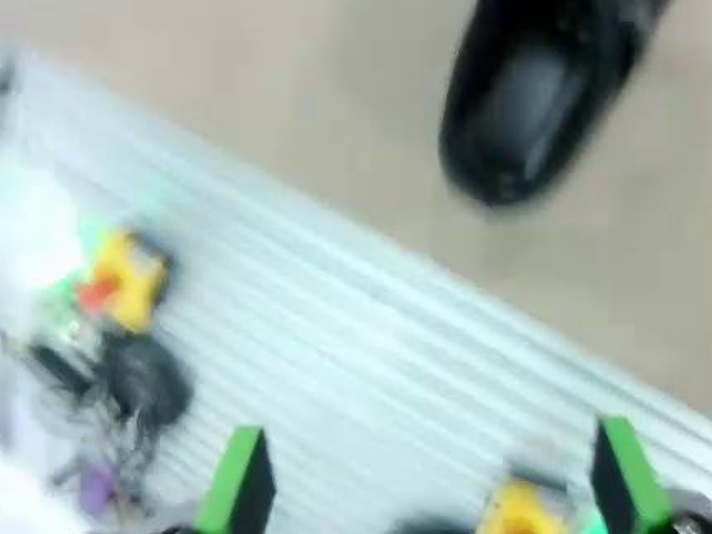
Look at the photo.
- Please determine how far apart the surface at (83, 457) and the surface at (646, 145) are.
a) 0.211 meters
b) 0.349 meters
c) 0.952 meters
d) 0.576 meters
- c
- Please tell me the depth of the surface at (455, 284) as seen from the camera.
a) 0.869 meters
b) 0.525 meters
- b
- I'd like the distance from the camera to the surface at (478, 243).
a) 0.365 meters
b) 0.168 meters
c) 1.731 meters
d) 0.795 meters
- a
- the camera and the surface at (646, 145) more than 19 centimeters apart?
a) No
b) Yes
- b
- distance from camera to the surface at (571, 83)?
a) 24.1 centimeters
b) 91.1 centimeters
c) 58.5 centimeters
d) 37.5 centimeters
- a
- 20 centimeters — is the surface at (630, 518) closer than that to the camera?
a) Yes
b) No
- a
